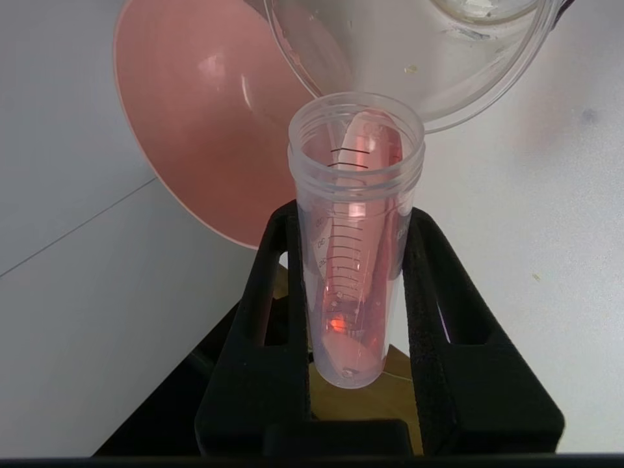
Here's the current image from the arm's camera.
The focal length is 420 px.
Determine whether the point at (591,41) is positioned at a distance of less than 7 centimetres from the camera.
no

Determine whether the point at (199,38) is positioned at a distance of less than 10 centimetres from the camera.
no

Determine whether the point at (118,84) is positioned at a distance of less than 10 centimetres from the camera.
no

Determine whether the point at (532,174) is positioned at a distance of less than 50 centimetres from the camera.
yes

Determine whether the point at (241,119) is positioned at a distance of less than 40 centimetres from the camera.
yes

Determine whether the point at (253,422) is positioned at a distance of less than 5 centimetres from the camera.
no

